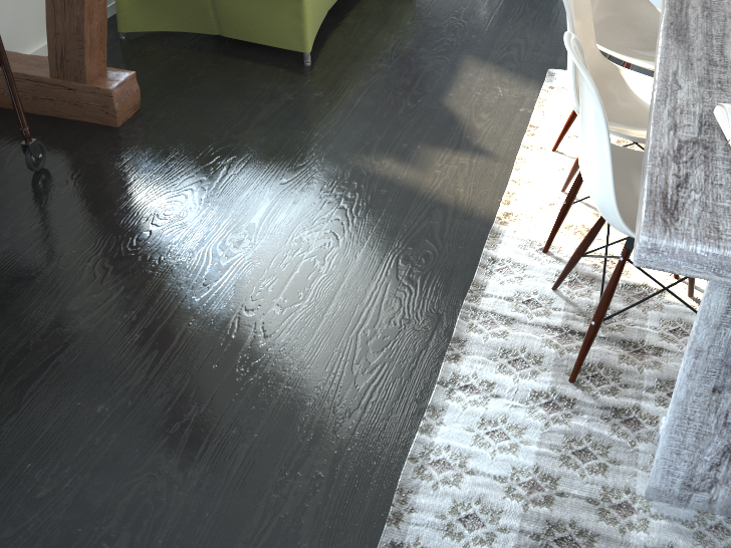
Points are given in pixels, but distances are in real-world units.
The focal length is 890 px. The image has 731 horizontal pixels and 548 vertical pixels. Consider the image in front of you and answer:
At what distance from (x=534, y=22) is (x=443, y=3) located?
0.49m

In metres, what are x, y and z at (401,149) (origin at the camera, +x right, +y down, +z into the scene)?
(0.13, -0.45, 3.20)

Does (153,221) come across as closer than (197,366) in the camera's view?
No

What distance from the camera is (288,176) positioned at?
9.93 ft

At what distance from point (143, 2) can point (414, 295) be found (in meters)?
2.18

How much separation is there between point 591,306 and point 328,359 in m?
0.76

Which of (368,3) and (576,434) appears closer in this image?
(576,434)

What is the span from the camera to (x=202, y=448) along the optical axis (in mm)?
2014

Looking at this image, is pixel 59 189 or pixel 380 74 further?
pixel 380 74

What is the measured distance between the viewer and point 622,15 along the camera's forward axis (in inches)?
123

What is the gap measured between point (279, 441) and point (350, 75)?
2.08m

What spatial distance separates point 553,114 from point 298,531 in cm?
215

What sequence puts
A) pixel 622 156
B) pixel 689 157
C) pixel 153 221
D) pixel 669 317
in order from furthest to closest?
pixel 153 221, pixel 669 317, pixel 622 156, pixel 689 157

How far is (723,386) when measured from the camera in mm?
1681

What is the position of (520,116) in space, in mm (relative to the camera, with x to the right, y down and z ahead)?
(602, -610, 3440)

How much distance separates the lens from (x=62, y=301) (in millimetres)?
2441

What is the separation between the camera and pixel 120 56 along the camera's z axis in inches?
151

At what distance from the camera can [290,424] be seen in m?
2.08

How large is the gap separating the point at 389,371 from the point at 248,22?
2.13 m

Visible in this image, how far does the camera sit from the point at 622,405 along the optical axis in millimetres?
2133

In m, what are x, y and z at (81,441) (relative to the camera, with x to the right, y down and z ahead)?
(-0.64, 0.38, 2.03)

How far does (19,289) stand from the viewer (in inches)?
97.7

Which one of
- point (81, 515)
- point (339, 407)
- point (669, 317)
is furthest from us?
point (669, 317)
